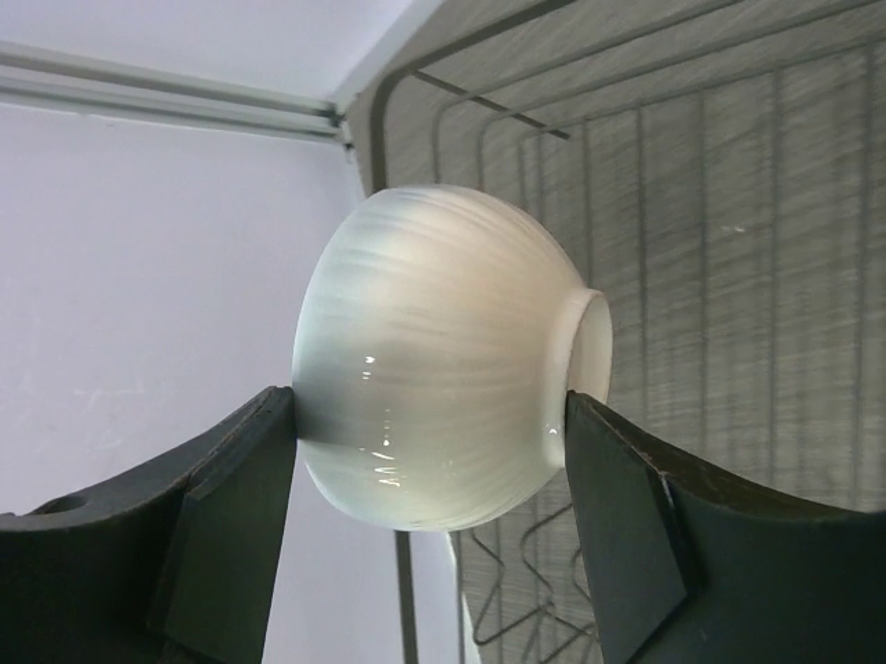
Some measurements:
To reach the dish rack near (697, 148), the small white bowl near (450, 324) would have to move horizontally in the image, toward the right.
Vertical direction of the dish rack near (697, 148) from the small white bowl near (450, 324) in the frame: up
the small white bowl near (450, 324) is the destination; in depth from the camera, the dish rack near (697, 148) goes closer
